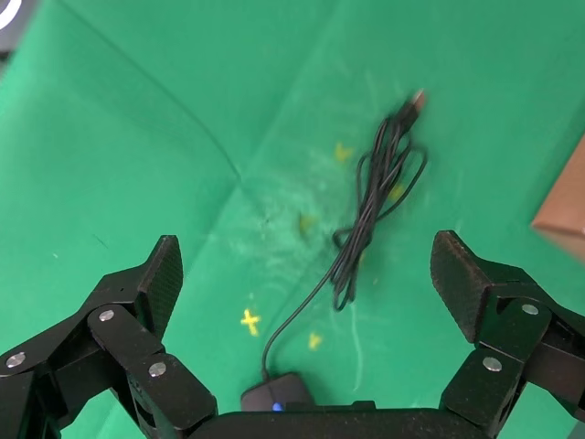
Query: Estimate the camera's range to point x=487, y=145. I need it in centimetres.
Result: about 34 cm
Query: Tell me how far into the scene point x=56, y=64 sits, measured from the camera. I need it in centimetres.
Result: about 24 cm
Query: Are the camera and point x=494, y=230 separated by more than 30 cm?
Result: yep
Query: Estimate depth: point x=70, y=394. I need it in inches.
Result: about 4 in
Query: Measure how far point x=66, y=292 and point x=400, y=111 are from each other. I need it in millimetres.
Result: about 277 mm
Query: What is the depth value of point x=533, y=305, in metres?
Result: about 0.10 m
